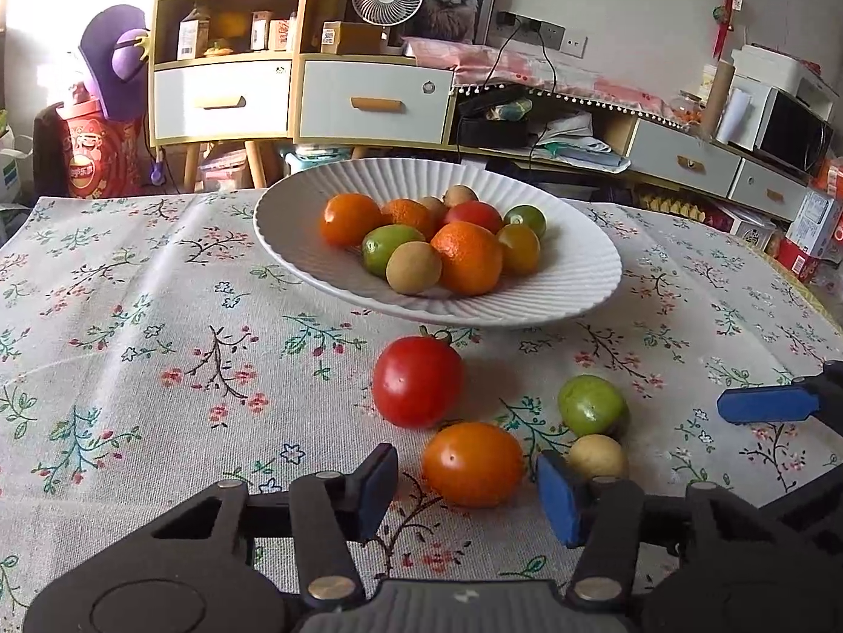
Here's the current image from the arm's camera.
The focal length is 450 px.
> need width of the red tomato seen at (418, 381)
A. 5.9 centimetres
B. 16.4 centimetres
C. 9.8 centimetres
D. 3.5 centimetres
D. 3.5 centimetres
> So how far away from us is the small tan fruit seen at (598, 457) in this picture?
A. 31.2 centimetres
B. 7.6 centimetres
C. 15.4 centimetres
C. 15.4 centimetres
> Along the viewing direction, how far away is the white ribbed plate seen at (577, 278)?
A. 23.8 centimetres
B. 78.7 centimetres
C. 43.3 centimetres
A. 23.8 centimetres
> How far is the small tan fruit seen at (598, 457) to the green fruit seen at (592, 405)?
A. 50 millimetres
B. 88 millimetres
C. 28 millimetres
C. 28 millimetres
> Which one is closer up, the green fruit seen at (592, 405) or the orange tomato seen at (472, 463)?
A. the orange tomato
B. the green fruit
A. the orange tomato
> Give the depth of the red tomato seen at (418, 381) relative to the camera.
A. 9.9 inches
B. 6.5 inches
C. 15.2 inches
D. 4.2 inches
B. 6.5 inches
